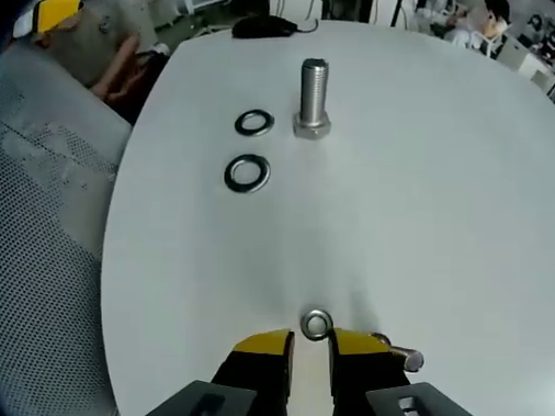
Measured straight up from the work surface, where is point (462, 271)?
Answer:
0.0 cm
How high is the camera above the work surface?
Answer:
14.2 cm
